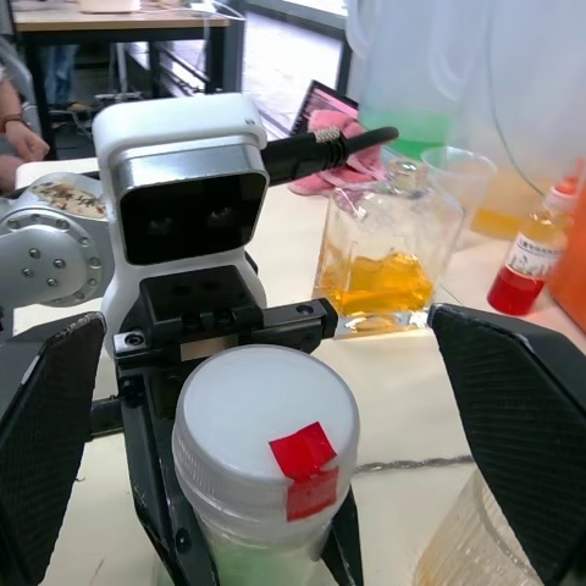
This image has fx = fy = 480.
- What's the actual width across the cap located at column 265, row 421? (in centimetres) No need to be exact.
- My estimate is 4 centimetres.
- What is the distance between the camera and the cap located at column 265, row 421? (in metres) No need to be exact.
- It's about 0.10 metres away.
